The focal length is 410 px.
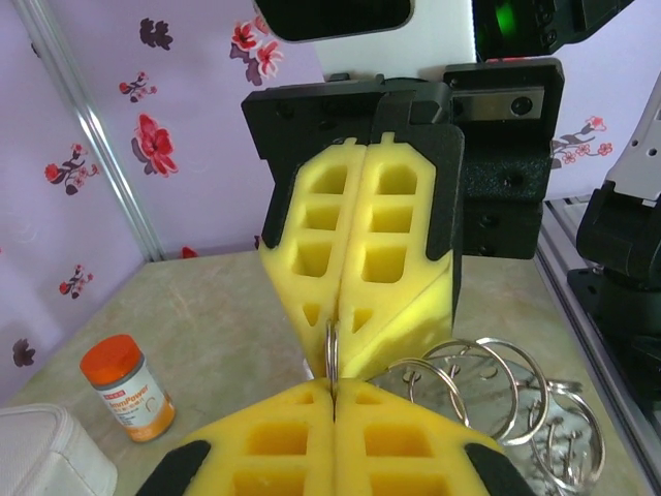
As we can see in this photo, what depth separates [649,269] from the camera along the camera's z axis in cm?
32.7

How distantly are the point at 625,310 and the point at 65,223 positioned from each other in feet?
2.622

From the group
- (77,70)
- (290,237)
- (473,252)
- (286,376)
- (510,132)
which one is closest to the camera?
(290,237)

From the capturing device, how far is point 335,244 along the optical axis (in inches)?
4.11

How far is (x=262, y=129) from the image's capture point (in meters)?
0.144

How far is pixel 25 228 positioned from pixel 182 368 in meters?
0.349

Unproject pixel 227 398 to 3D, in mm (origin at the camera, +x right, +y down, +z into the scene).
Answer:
(-116, 170, 457)

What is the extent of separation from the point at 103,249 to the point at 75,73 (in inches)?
12.36

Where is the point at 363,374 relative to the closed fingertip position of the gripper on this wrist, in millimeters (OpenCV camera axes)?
(7, 1, 2)

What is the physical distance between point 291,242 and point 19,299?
26.42 inches

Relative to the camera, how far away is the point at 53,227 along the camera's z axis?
0.663 metres

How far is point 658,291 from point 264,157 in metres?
0.381

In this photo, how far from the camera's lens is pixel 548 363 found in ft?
1.314

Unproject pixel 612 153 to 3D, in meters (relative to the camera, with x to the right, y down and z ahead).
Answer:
(0.441, -0.147, 0.628)

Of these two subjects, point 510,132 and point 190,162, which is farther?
point 190,162

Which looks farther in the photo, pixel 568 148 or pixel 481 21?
pixel 568 148

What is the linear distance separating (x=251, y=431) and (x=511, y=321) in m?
0.452

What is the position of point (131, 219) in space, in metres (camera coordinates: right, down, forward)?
(-0.406, -0.057, 0.825)

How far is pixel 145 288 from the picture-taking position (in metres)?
0.737

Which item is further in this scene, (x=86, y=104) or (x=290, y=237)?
(x=86, y=104)

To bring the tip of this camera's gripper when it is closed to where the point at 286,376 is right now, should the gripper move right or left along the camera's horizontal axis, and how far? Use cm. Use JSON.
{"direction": "left", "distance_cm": 5.2}

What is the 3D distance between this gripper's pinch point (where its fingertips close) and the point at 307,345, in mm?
9

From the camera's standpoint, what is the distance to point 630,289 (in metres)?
0.368

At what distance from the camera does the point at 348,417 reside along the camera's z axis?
7.2cm

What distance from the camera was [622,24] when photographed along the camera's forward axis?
54.4cm

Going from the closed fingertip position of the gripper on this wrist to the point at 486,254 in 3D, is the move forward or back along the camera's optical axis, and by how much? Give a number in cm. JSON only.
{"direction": "forward", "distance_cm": 6.0}

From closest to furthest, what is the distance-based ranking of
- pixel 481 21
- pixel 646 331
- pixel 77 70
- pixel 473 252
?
1. pixel 473 252
2. pixel 481 21
3. pixel 646 331
4. pixel 77 70
